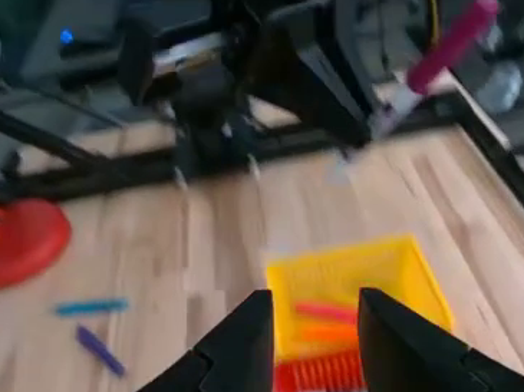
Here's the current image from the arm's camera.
How far is it from the fingertips to the red basket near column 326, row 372? Measure in centimetres. Number only.
31.1
